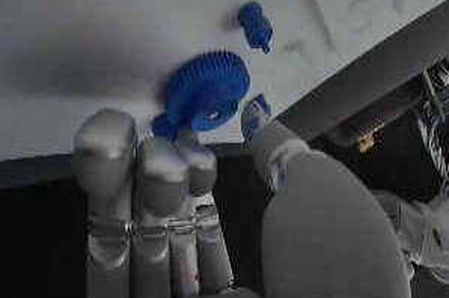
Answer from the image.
> The small blue toothed gear at 204,89 width? (Unit: inches) Format: JSON
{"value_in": 2.3}
